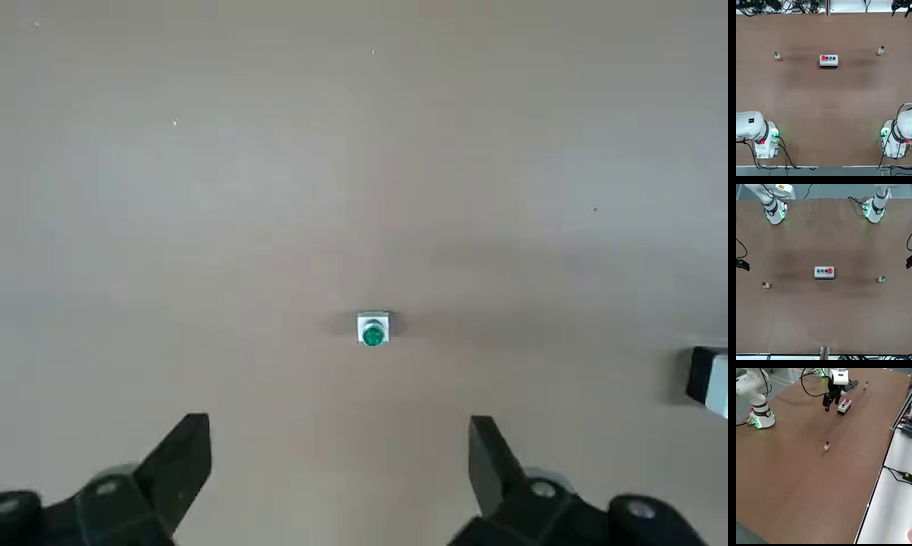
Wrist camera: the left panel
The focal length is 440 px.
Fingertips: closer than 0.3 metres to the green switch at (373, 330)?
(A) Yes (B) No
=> (B) No
